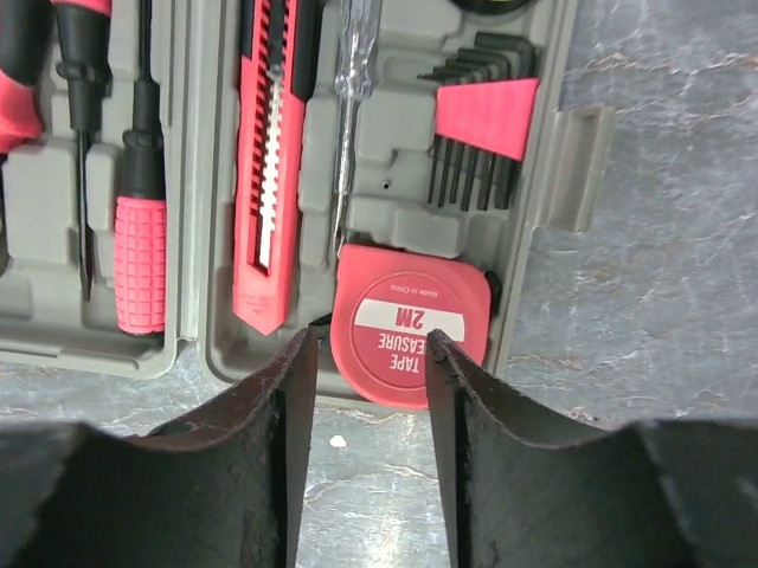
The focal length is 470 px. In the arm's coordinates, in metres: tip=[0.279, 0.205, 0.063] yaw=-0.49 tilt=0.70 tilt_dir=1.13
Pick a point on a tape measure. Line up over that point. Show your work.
Tape measure: at (396, 296)
Where the gripper would land: (373, 321)
Gap right in the picture ≈ 0.009 m
Gap up in the picture ≈ 0.009 m
Picture right, in the arm's axes = (cos(yaw), sin(yaw)) = (cos(-0.49), sin(-0.49)) = (0.882, -0.471)
Picture up, in the arm's axes = (-sin(yaw), cos(yaw)) = (0.471, 0.882)
Move = gap right × picture right + gap up × picture up = 0.009 × (0.882, -0.471) + 0.009 × (0.471, 0.882) = (0.012, 0.004) m
Goal = tip + move = (0.279, 0.205) + (0.012, 0.004) = (0.291, 0.209) m
Length of the move = √(0.012² + 0.004²) = 0.013 m
Already lined up (within 0.02 m)? 0.013 < 0.02, so yes
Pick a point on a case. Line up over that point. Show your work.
Case: at (49, 328)
Where the gripper would land: (373, 321)
Gap right in the picture ≈ -0.138 m
Gap up in the picture ≈ -0.008 m
Picture right, in the arm's axes = (cos(yaw), sin(yaw)) = (cos(-0.49), sin(-0.49)) = (0.882, -0.471)
Picture up, in the arm's axes = (-sin(yaw), cos(yaw)) = (0.471, 0.882)
Move = gap right × picture right + gap up × picture up = -0.138 × (0.882, -0.471) + (-0.008) × (0.471, 0.882) = (-0.125, 0.058) m
Goal = tip + move = (0.279, 0.205) + (-0.125, 0.058) = (0.154, 0.263) m
Length of the move = √((-0.125)² + 0.058²) = 0.138 m
Already lined up (within 0.02 m)? 0.138 ≥ 0.02, so no
